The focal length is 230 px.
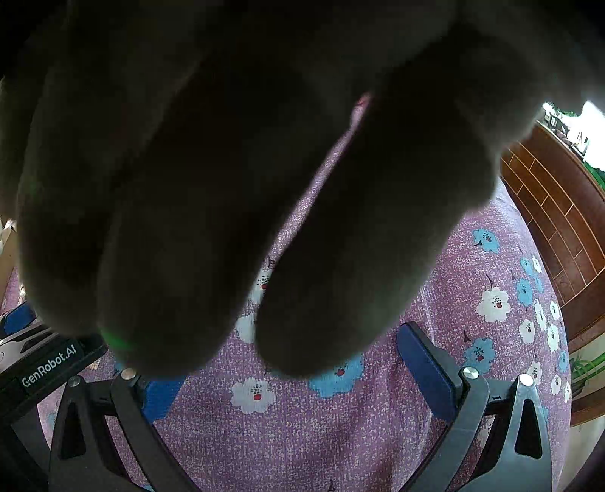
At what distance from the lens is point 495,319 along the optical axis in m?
0.097

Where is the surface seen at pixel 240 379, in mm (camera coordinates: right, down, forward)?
(-28, 59, 99)

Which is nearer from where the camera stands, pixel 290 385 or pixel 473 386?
pixel 473 386

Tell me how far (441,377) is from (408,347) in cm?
3.0

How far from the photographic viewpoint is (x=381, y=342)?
107mm

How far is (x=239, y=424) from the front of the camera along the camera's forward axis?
85 millimetres

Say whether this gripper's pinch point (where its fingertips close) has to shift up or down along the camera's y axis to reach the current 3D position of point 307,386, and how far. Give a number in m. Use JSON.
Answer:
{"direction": "down", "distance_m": 0.025}

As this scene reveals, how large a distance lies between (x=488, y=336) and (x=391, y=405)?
0.223ft

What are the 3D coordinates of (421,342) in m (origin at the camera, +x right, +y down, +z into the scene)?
(0.052, 0.037, 0.086)

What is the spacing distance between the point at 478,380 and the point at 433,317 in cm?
5.8

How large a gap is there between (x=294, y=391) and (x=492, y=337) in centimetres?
11.2

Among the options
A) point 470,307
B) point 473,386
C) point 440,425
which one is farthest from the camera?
point 470,307

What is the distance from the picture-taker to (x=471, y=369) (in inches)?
2.43

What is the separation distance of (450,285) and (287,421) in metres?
0.117

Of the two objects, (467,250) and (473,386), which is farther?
(467,250)

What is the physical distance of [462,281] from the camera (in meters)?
0.118

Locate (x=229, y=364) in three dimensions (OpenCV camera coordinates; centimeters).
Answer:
(-3.5, 5.4, 10.3)

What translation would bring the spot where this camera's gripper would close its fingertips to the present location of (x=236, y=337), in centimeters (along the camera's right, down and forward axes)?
(-3.3, 0.5, -1.8)

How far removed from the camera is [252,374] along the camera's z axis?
10.1 cm

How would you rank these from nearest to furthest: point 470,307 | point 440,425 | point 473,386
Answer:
point 473,386 → point 440,425 → point 470,307

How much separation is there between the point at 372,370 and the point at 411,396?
0.081 feet

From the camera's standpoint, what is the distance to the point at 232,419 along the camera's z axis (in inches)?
3.41

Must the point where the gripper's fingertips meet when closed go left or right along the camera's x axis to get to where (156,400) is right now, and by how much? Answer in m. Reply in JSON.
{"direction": "left", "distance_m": 0.051}

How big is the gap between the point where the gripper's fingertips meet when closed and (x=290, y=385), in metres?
0.040

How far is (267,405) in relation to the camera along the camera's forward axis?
92 millimetres

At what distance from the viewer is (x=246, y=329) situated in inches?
4.49

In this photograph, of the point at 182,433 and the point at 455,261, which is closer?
the point at 182,433
